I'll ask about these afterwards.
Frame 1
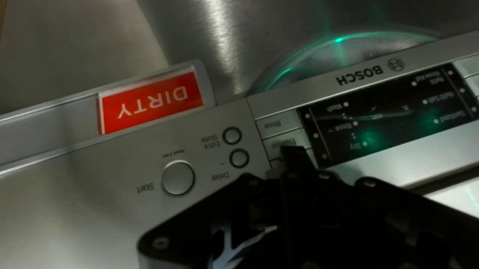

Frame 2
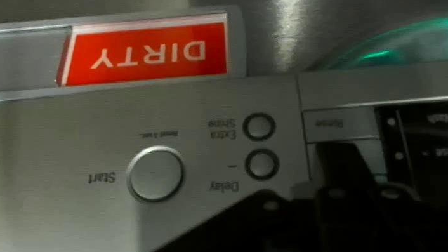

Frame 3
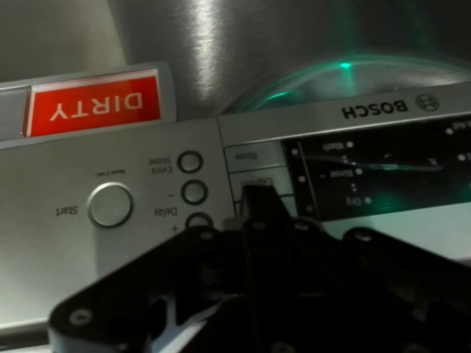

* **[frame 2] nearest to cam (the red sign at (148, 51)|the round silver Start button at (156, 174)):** The round silver Start button
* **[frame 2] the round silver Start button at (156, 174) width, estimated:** 2.3 cm
